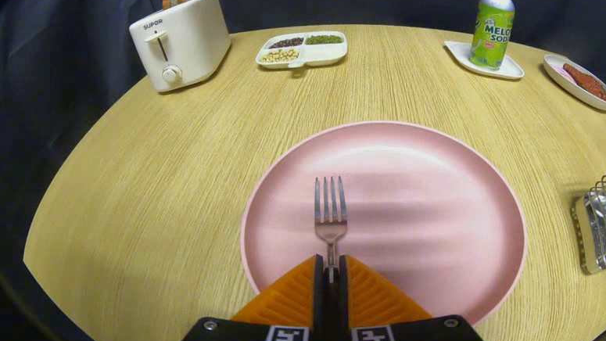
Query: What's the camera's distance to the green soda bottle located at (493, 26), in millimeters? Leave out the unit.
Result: 236
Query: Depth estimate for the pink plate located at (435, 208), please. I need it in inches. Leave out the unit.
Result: 6.7
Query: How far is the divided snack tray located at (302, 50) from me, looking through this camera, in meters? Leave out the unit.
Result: 0.378
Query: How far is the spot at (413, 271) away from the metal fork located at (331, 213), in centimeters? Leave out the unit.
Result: 7.4
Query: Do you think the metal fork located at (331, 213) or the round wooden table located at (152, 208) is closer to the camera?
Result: metal fork
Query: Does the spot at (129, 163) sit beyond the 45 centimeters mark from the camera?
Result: No
